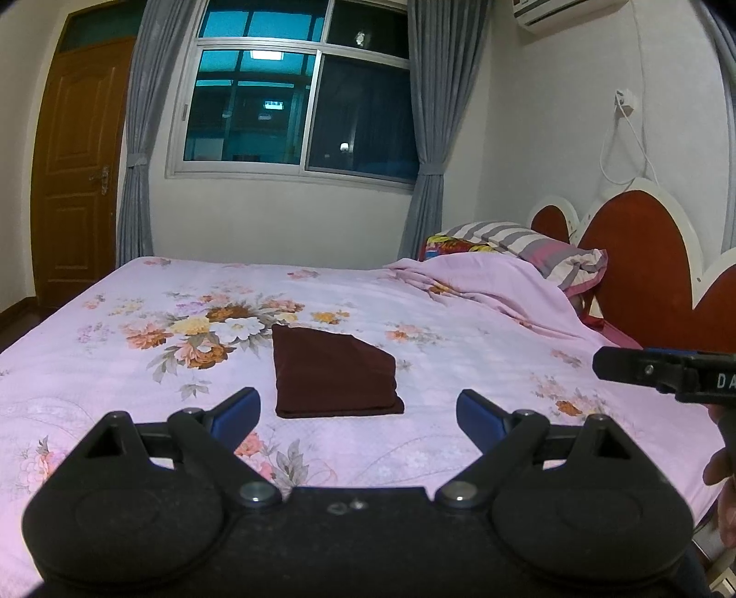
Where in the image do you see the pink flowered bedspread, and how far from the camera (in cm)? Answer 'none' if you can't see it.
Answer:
(460,322), 99.8 cm
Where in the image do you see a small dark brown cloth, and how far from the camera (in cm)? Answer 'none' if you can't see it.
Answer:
(334,380), 60.8 cm
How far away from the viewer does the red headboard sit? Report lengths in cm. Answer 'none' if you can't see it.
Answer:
94.0 cm
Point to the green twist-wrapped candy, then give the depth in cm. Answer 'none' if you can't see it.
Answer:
none
